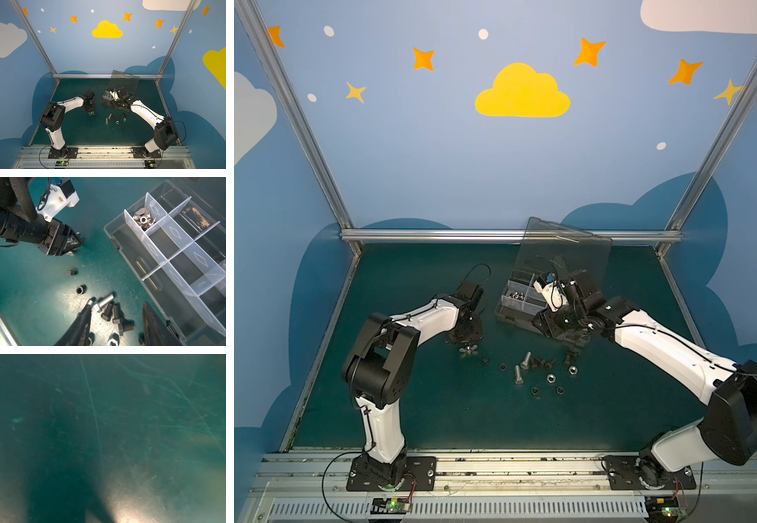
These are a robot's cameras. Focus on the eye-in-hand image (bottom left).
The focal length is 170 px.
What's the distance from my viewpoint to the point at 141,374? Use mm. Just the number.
90

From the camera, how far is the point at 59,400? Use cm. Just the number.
8.0

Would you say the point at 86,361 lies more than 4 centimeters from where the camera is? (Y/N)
Y

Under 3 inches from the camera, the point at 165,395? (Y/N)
N

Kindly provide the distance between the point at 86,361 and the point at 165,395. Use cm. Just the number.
4.2

